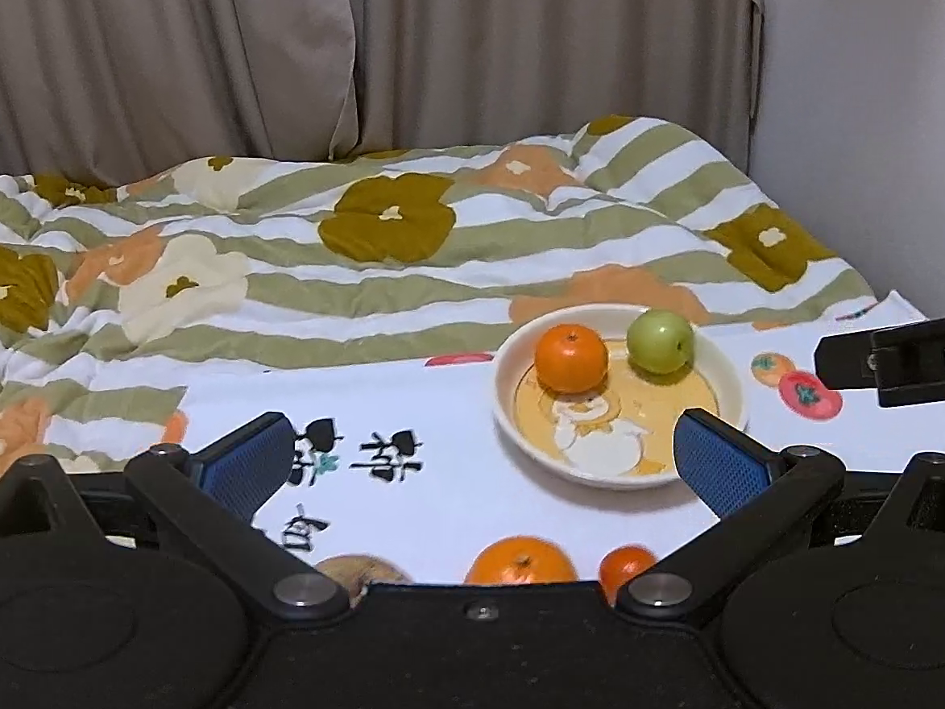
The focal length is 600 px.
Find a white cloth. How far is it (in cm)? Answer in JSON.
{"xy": [412, 495], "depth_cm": 39.6}
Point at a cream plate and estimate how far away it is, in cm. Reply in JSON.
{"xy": [722, 379], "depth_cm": 45.1}
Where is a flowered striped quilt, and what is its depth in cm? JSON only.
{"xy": [371, 246], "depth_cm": 104.2}
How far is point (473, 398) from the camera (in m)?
0.48
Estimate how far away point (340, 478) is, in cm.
41.1
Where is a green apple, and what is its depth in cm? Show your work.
Position in the image: (659, 340)
Edges: (626, 343), (694, 343)
Size in pixels = 694 - 626 = 68 px
Real size: about 5.6 cm
Distance = focal length * real size / size in pixels = 600 * 5.6 / 68 = 49.4 cm
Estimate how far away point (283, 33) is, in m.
1.17
